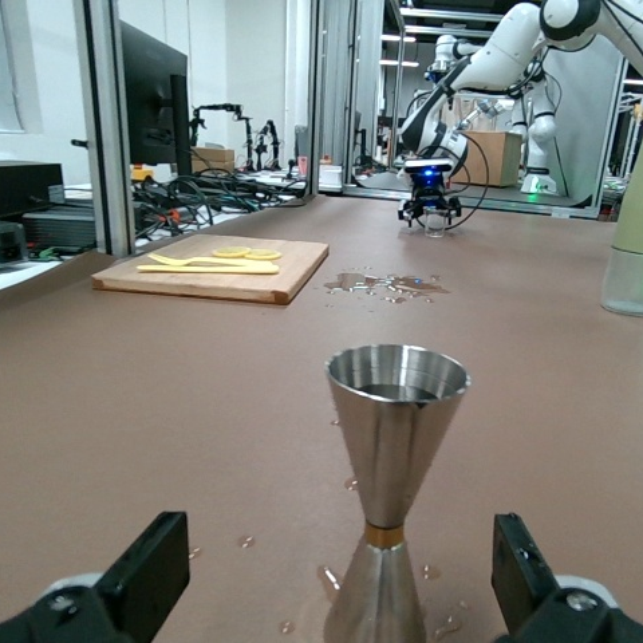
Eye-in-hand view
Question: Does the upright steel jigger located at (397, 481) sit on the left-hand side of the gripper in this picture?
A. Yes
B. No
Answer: B. No

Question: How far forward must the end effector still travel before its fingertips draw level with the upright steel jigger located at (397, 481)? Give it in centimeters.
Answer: 0.6 cm

